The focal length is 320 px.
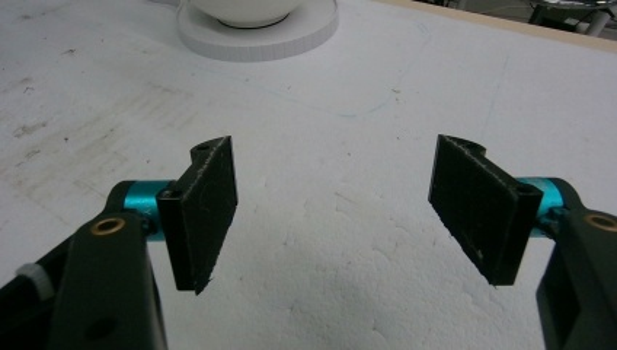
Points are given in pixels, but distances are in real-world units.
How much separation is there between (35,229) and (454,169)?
212 millimetres

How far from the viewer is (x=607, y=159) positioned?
0.194 meters

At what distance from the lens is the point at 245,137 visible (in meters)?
0.217

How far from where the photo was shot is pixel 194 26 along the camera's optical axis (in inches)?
11.86

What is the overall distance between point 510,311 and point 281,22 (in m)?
0.285

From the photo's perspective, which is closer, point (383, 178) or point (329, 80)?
point (383, 178)

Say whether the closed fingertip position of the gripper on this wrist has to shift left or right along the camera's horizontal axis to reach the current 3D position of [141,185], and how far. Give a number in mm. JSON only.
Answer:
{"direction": "left", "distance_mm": 54}

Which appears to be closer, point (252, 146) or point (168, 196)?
point (168, 196)

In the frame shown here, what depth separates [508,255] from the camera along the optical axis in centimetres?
7.7

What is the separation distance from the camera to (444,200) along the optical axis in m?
0.102

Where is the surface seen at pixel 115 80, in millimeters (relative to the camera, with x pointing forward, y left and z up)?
(268, 164, 80)

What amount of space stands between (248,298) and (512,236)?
0.369ft

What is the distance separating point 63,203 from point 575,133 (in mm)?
327

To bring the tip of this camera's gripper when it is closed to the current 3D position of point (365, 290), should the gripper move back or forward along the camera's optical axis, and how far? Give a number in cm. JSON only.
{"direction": "forward", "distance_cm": 3.4}

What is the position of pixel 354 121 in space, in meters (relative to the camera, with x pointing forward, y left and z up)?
(0.224, -0.033, 0.037)

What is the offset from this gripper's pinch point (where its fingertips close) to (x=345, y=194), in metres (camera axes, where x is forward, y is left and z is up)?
(0.070, -0.013, -0.005)

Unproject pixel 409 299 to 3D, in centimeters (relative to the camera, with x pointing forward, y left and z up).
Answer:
(14.3, -4.6, -5.7)

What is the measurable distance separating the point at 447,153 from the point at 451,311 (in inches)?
3.18

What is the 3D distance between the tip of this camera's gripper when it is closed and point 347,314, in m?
0.062

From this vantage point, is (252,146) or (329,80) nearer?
(252,146)

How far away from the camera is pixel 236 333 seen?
0.136 m

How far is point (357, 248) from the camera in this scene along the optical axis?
0.161 metres

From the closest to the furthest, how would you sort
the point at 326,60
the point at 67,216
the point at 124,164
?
the point at 67,216 < the point at 124,164 < the point at 326,60

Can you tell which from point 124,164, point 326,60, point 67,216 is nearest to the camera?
point 67,216

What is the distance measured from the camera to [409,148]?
0.206 metres

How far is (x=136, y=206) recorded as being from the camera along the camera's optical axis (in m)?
0.081

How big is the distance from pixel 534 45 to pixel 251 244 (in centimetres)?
30.5
